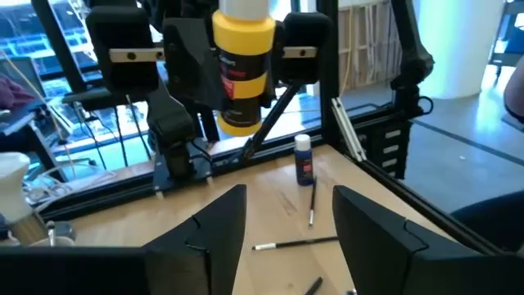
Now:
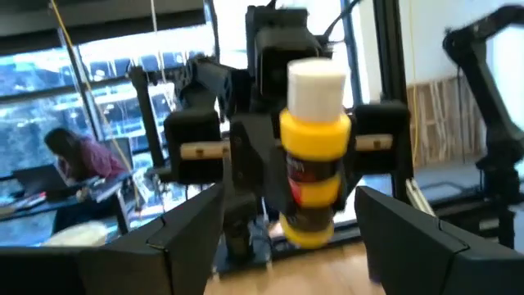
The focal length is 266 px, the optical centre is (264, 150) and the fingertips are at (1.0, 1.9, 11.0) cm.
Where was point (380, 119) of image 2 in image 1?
[306, 29]
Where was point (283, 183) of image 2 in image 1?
[218, 83]
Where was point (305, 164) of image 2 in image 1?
[237, 61]
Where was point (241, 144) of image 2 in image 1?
[175, 49]
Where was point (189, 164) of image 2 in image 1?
[120, 69]
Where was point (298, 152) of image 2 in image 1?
[230, 49]
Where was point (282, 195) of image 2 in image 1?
[218, 93]
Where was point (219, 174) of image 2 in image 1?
[153, 81]
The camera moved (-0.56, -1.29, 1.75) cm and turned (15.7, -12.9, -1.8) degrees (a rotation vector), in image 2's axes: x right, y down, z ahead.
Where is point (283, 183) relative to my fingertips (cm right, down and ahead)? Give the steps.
Same point in image 1: (218, 83)
Lens distortion: small
Without the rotation = (218, 83) rotated by (-15.7, 12.9, 1.8) degrees = (280, 157)
Disparity in y = 157 − 183 = -26 px
Pixels from centre = 157 − 150 = 7 px
Depth = (focal length × move down − pixels from centre × move ahead) ÷ disparity = (266 × (-1.29) − 7 × 1.75) ÷ (-26) = (-343.14 − 12.25) ÷ (-26) = -355.39 ÷ (-26) = 13.7 cm
Right of the camera = (x − centre x) × depth ÷ focal length = (283 − 264) × 13.7 ÷ 266 = 1.0 cm
Down from the camera = (y − centre y) × depth ÷ focal length = (183 − 150) × 13.7 ÷ 266 = 1.7 cm
From the fingertips = (right, down, depth) − fingertips = (1.0, 1.7, 13.7) − (1.0, 1.9, 11.0) = (0.0, -0.2, 2.7) cm
Is that point where the fingertips would close? no
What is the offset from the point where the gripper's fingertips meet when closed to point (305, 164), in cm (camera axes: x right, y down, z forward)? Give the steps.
Same point in image 1: (237, 61)
Lens distortion: small
Without the rotation = (237, 61) rotated by (-15.7, 12.9, 1.8) degrees = (299, 137)
Disparity in y = 137 − 164 = -27 px
Pixels from centre = 137 − 150 = -13 px
Depth = (focal length × move down − pixels from centre × move ahead) ÷ disparity = (266 × (-1.29) − (-13) × 1.75) ÷ (-27) = (-343.14 − (-22.75)) ÷ (-27) = -320.39 ÷ (-27) = 11.9 cm
Right of the camera = (x − centre x) × depth ÷ focal length = (305 − 264) × 11.9 ÷ 266 = 1.8 cm
Down from the camera = (y − centre y) × depth ÷ focal length = (164 − 150) × 11.9 ÷ 266 = 0.6 cm
From the fingertips = (right, down, depth) − fingertips = (1.8, 0.6, 11.9) − (1.0, 1.9, 11.0) = (0.8, -1.3, 0.9) cm
Is that point where the fingertips would close? maybe
